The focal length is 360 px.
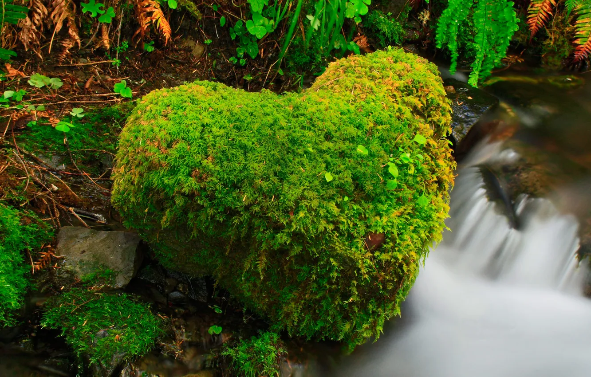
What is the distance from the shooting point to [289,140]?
2135mm

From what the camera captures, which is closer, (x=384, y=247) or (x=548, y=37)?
(x=384, y=247)

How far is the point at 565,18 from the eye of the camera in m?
4.95

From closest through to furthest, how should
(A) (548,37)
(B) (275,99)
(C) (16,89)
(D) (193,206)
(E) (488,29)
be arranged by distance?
(D) (193,206), (B) (275,99), (C) (16,89), (E) (488,29), (A) (548,37)

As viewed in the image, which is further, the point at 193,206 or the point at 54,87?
the point at 54,87

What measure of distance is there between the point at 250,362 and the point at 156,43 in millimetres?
3119

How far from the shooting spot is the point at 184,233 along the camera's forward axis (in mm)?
2119

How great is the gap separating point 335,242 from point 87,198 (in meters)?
1.92

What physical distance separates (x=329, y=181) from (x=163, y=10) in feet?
8.83

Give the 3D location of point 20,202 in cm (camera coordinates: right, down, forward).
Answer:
(-179, 9, 236)

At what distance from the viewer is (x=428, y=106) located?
2656 mm

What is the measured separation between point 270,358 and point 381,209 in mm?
1097

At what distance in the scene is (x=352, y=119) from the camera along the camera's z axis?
2311 millimetres

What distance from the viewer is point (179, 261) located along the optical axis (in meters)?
2.36

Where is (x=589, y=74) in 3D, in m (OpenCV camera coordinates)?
(3.98, -1.54, 4.91)

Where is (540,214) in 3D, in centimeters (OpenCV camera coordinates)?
(222, 23, 329)

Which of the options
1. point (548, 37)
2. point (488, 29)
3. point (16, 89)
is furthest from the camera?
point (548, 37)

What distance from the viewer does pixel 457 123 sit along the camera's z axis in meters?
3.92

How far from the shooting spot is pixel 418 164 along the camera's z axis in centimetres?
224

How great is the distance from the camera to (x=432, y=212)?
85.7 inches

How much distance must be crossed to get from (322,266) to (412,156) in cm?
90

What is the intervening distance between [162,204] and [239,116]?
0.68 m

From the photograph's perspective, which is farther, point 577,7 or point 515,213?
point 577,7
